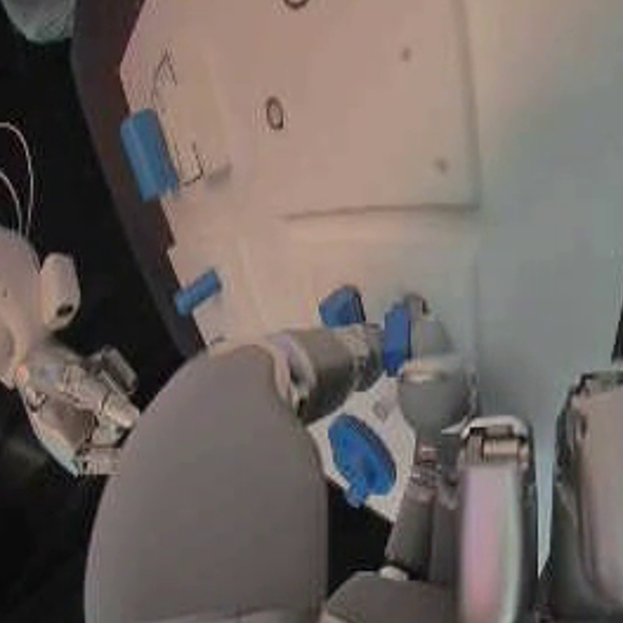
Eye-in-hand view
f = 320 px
[INFO] the spot at pixel <381, 430> depth (cm): 19.8
[INFO] point-to-point distance the spot at pixel <359, 88>–the spot at pixel <317, 263> (cm): 7.7
[INFO] estimated depth of the spot at pixel <317, 263> (cm): 17.3
